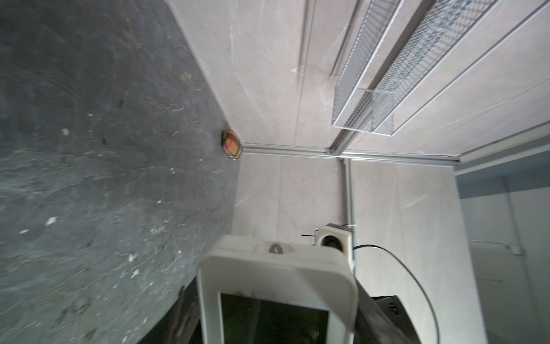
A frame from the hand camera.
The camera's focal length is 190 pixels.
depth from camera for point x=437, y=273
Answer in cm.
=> about 73.8 centimetres
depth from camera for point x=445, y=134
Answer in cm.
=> about 65.5 centimetres
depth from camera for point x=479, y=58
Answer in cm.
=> about 22.6 centimetres
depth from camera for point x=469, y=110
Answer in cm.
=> about 52.4 centimetres
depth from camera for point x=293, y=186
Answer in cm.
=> about 85.2 centimetres
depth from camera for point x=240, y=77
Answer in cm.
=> about 47.2 centimetres
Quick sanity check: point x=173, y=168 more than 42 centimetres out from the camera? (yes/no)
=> no
